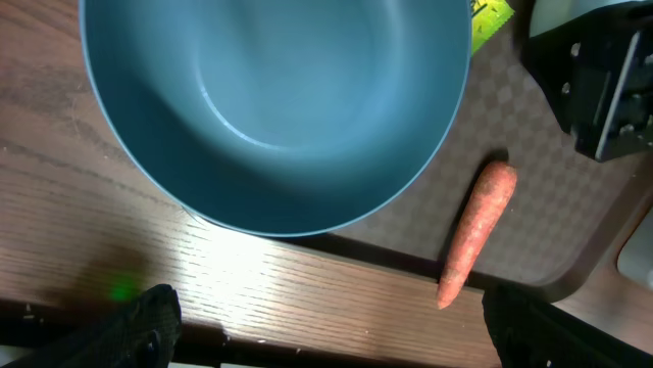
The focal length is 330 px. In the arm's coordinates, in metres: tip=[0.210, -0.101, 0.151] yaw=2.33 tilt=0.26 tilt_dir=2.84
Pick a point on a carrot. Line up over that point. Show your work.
Carrot: pixel (493, 190)
Where the gripper would land: (280, 165)
Gap right in the image: about 0.165 m
Gap up in the image: about -0.025 m
Image right, in the arm's axes = (cos(yaw), sin(yaw)) = (cos(2.33), sin(2.33)) = (-0.688, 0.725)
Image up, in the arm's axes = (-sin(yaw), cos(yaw)) = (-0.725, -0.688)
Move = gap right * image right + gap up * image up = 0.165 * (-0.688, 0.725) + (-0.025) * (-0.725, -0.688) = (-0.095, 0.137) m
Target = tip + move = (0.210, -0.101) + (-0.095, 0.137) = (0.115, 0.036) m
Length of the move = sqrt((-0.095)^2 + 0.137^2) = 0.167 m
Lined up before the move (within 0.02 m)? 0.167 >= 0.02, so no
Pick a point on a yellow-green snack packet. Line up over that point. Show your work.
Yellow-green snack packet: pixel (488, 14)
Where the gripper would land: (280, 165)
Gap right in the image: about 0.144 m
Gap up in the image: about 0.101 m
Image right, in the arm's axes = (cos(yaw), sin(yaw)) = (cos(2.33), sin(2.33)) = (-0.688, 0.725)
Image up, in the arm's axes = (-sin(yaw), cos(yaw)) = (-0.725, -0.688)
Move = gap right * image right + gap up * image up = 0.144 * (-0.688, 0.725) + 0.101 * (-0.725, -0.688) = (-0.172, 0.035) m
Target = tip + move = (0.210, -0.101) + (-0.172, 0.035) = (0.038, -0.066) m
Length of the move = sqrt((-0.172)^2 + 0.035^2) = 0.176 m
Lined up before the move (within 0.02 m)? 0.176 >= 0.02, so no
